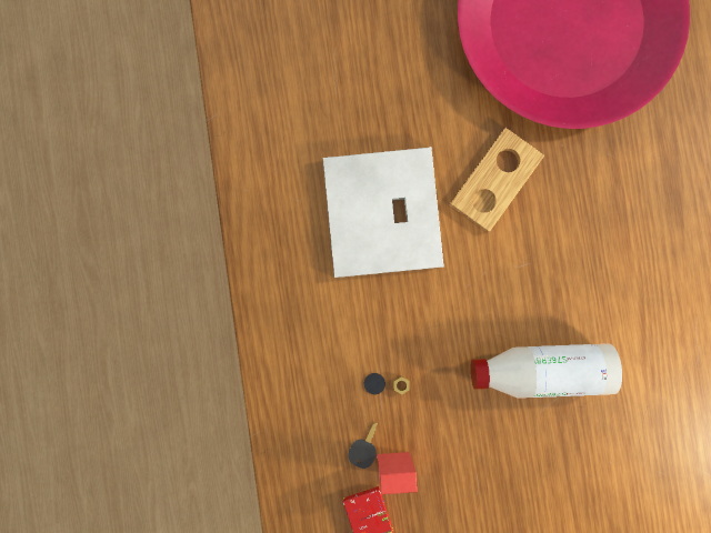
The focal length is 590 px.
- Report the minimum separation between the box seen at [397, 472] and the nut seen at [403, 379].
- 62mm
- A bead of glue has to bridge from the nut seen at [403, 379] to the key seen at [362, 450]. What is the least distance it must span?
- 39mm
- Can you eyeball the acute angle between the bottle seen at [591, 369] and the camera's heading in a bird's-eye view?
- 87°
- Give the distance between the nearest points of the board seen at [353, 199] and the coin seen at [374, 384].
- 104mm
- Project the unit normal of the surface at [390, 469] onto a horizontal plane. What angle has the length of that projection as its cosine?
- 1°
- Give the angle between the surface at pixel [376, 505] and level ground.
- 1°
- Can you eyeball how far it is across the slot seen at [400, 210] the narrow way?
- 14mm
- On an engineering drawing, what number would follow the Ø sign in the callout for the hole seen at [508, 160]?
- 25mm
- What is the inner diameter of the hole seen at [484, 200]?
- 25mm
